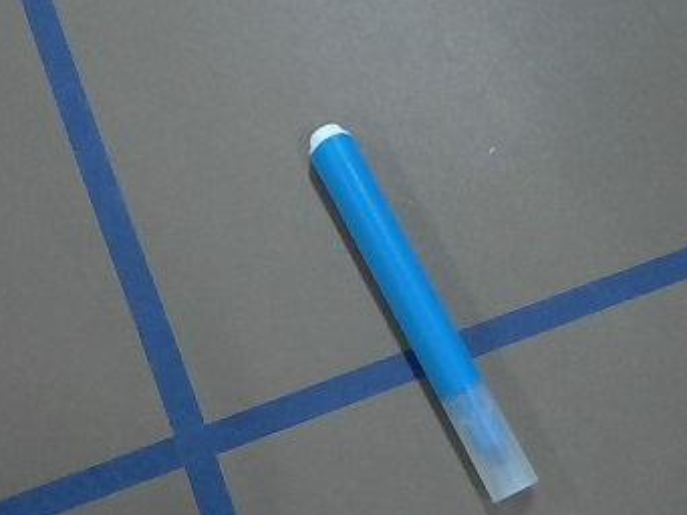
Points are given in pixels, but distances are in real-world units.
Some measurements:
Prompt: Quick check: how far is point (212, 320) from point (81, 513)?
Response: approx. 7.1 cm

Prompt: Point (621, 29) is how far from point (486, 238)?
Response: approx. 9.4 cm

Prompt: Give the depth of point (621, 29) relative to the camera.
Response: approx. 33.4 cm

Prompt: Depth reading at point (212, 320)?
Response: approx. 30.1 cm

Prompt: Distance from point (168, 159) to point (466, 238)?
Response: approx. 10.3 cm

